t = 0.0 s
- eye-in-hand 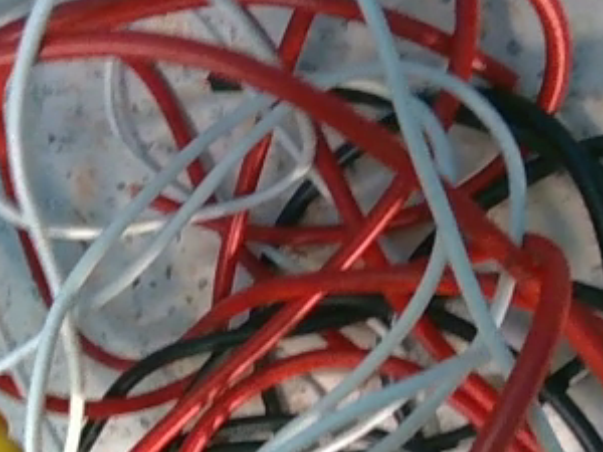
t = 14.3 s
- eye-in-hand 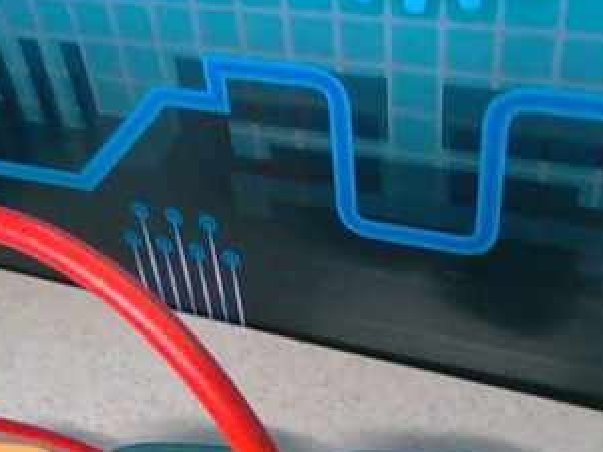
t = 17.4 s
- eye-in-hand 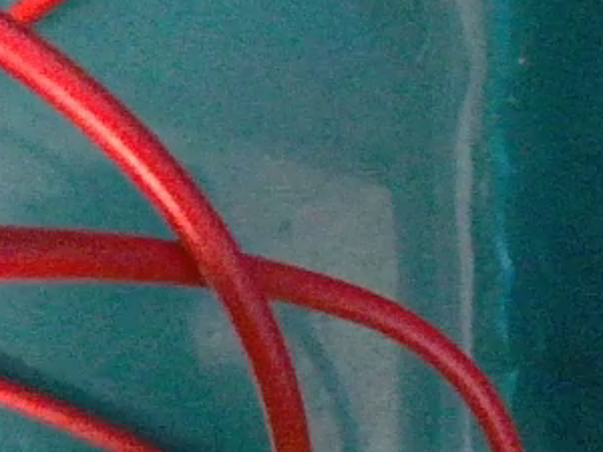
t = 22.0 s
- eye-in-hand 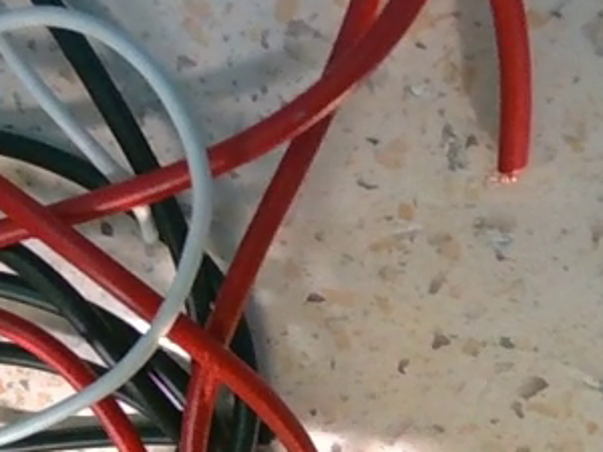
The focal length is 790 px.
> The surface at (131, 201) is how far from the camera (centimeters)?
About 9.3 cm.
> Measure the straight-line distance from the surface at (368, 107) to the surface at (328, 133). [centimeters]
About 0.6 cm.
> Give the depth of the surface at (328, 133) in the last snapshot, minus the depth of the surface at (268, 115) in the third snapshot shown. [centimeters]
-2.2 cm.
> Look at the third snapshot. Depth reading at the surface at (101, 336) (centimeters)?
About 11.0 cm.
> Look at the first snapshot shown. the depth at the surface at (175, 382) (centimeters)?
About 13.8 cm.
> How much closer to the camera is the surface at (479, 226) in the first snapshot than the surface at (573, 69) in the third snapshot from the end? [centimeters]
41.4 cm.
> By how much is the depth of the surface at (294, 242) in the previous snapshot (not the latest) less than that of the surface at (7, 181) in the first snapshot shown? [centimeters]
5.2 cm.
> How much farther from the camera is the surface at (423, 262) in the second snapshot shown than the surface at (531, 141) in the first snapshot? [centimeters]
54.8 cm.
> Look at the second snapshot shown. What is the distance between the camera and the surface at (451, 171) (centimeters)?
About 59.0 cm.
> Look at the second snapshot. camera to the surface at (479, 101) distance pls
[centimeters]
About 54.7 cm.
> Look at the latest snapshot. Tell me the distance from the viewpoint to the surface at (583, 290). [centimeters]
About 9.1 cm.
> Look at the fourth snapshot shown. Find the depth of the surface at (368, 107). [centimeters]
About 9.1 cm.
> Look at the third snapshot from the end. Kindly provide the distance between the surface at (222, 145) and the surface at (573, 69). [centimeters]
About 28.7 cm.
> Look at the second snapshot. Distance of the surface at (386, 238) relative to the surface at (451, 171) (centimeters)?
About 9.2 cm.
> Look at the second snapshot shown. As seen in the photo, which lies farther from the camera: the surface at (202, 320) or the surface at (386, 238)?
The surface at (202, 320).
